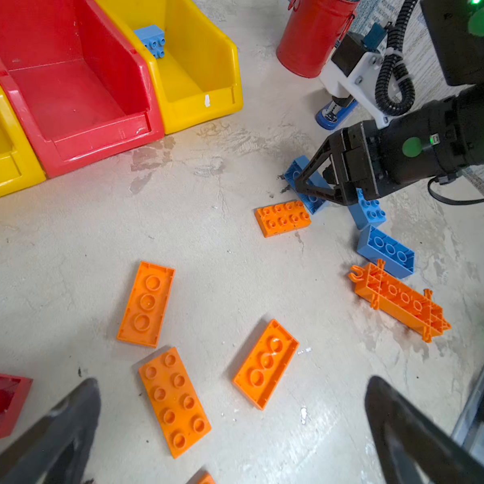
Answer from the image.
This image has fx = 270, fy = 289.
Q: Which side edge of the image is the orange lego at x=259, y=375 not nearer to than the orange brick at x=149, y=298, right or left?
A: left
Q: After rotating the image 180 degrees, is the orange brick at x=149, y=298 on the left or right of the blue brick at x=377, y=246?
A: right
Q: In a swap of the orange lego at x=259, y=375 and the blue brick at x=377, y=246, is the orange lego at x=259, y=375's trip across the image toward the left or right?
A: right
Q: Pulling a blind down over this picture from the top, which disappears first: the orange lego at x=259, y=375 or the orange brick at x=149, y=298?
A: the orange brick
